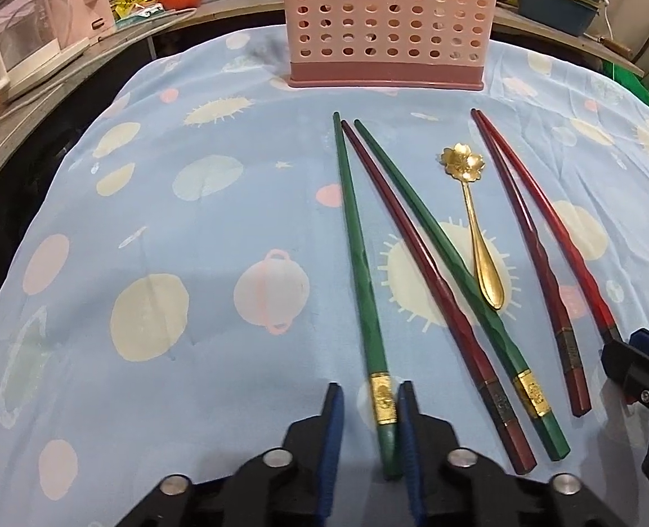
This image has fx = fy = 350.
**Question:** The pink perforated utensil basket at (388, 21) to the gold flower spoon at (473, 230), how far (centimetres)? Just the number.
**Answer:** 20.2

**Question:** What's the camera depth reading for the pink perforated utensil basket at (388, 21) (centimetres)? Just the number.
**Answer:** 23.8

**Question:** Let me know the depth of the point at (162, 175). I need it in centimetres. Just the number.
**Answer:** 21.9

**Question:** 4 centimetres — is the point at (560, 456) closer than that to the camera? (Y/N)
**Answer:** N

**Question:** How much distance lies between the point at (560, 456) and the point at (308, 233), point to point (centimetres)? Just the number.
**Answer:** 15.3

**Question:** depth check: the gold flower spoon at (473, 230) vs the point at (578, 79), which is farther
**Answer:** point at (578, 79)

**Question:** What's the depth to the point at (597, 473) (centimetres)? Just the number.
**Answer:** 8.8

